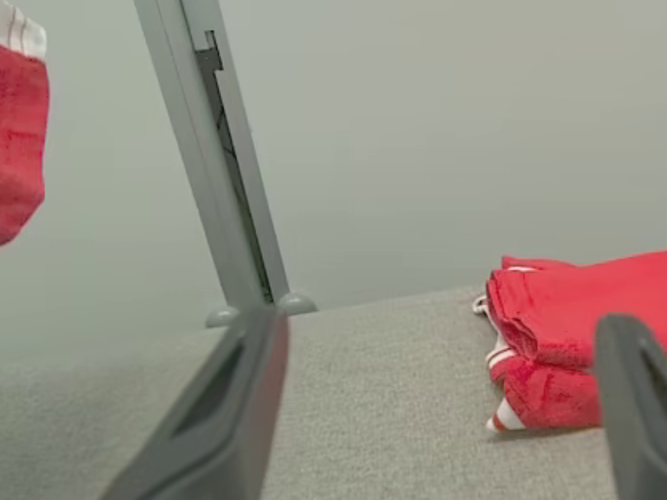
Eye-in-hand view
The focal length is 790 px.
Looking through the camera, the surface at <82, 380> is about 0.449 m away.
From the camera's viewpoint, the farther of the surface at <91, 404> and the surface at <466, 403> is the surface at <91, 404>.
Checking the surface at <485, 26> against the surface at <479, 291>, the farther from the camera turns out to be the surface at <485, 26>.
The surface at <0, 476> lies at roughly 0.368 m from the camera.
